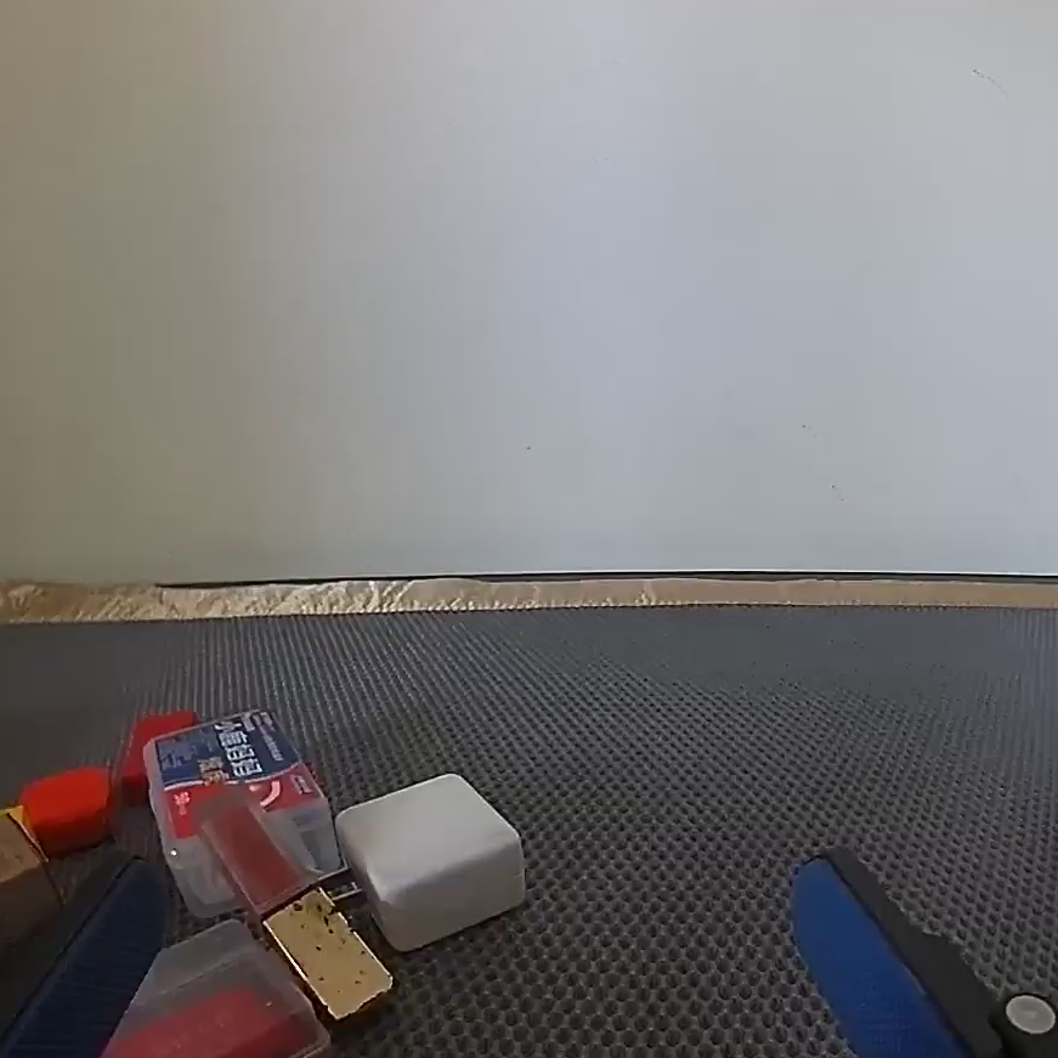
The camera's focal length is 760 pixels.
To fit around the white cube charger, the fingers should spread 0.059m.
